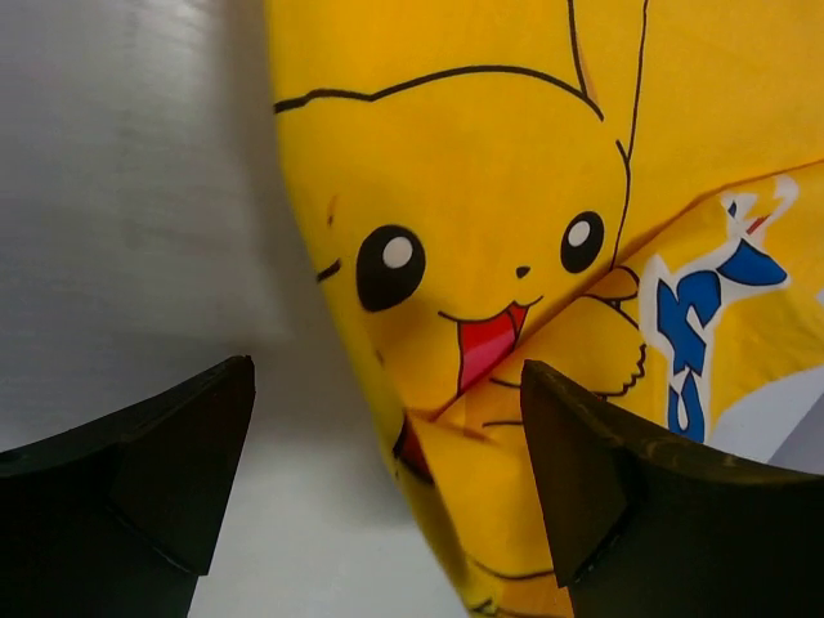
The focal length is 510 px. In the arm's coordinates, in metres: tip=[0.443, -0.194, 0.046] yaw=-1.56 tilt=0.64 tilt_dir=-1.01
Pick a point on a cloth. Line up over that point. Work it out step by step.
Cloth: at (573, 186)
Spot straight below the gripper: (370, 355)
Gap right in the picture ≈ 0.078 m
Gap up in the picture ≈ 0.039 m
Picture right, in the arm's axes = (cos(yaw), sin(yaw)) = (cos(-1.56), sin(-1.56)) = (0.011, -1.000)
Picture up, in the arm's axes = (-sin(yaw), cos(yaw)) = (1.000, 0.011)
Move = gap right × picture right + gap up × picture up = 0.078 × (0.011, -1.000) + 0.039 × (1.000, 0.011) = (0.040, -0.078) m
Target = tip + move = (0.443, -0.194) + (0.040, -0.078) = (0.483, -0.272) m
Length of the move = √(0.040² + (-0.078)²) = 0.088 m
Already lined up (within 0.02 m)? 0.088 ≥ 0.02, so no
